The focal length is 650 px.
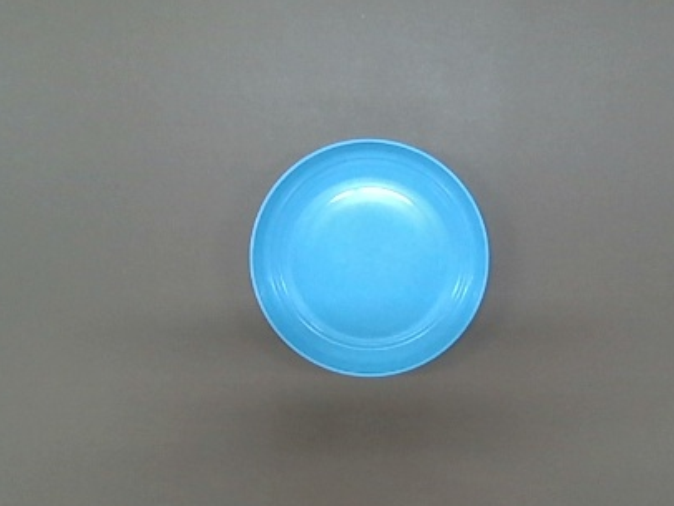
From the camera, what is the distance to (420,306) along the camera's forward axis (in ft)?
1.80

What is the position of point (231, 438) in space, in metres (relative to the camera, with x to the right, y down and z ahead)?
(-0.095, 0.170, 0.582)

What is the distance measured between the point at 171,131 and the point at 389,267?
21.7 cm

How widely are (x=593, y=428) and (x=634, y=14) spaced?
1.163 feet

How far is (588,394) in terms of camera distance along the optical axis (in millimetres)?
553

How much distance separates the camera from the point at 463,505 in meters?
0.57

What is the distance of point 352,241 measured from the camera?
1.801 feet

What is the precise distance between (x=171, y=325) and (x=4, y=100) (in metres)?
0.24

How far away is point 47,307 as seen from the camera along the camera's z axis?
1.914 ft

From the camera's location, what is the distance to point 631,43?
524 millimetres

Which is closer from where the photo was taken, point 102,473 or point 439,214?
point 439,214

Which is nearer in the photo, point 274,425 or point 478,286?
point 478,286

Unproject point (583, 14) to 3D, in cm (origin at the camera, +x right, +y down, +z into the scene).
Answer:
(20.1, -19.5, 52.5)

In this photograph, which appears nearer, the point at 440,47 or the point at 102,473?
the point at 440,47

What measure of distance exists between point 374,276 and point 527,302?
13.5cm

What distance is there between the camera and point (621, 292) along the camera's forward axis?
54.3 centimetres

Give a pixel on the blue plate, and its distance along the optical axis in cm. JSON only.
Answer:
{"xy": [369, 259], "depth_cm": 54.9}

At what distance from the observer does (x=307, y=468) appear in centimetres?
57.9
